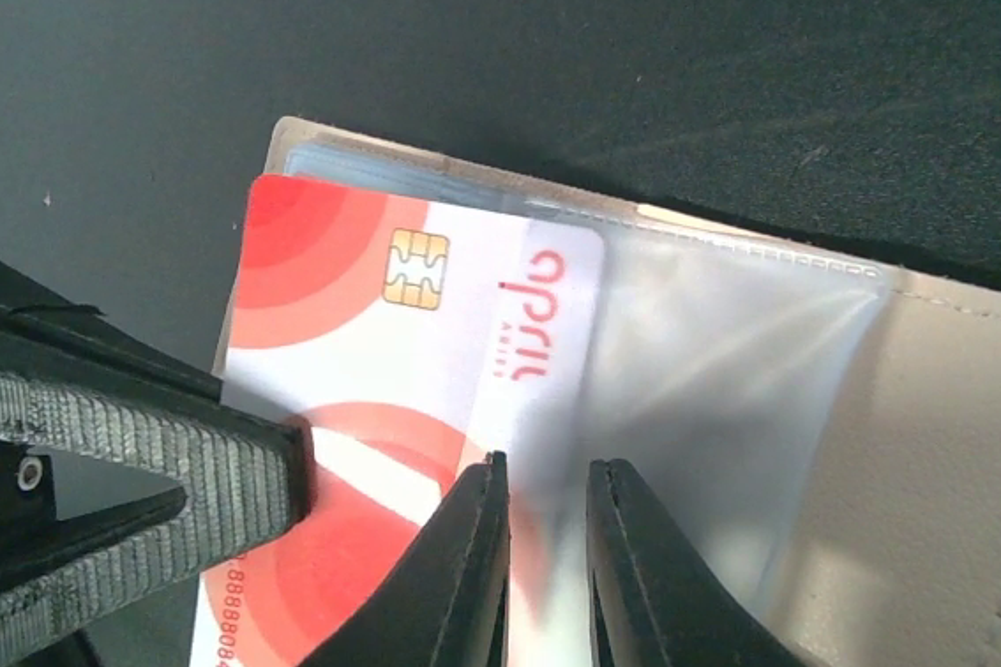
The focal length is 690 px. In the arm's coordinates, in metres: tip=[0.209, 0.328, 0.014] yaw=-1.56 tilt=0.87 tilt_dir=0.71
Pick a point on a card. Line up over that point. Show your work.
Card: pixel (413, 327)
Where the gripper would land: (556, 498)
Offset right in the image: about -0.016 m
Offset up in the image: about 0.024 m
Image right, in the arm's axes = (cos(yaw), sin(yaw)) = (cos(-1.56), sin(-1.56)) = (0.011, -1.000)
Image up, in the arm's axes = (-sin(yaw), cos(yaw)) = (1.000, 0.011)
Move = offset right * image right + offset up * image up = -0.016 * (0.011, -1.000) + 0.024 * (1.000, 0.011) = (0.024, 0.016) m
Target = tip + move = (0.209, 0.328) + (0.024, 0.016) = (0.233, 0.344) m
Length of the move = sqrt(0.024^2 + 0.016^2) = 0.029 m
Lined up before the move (within 0.02 m)? 0.029 >= 0.02, so no
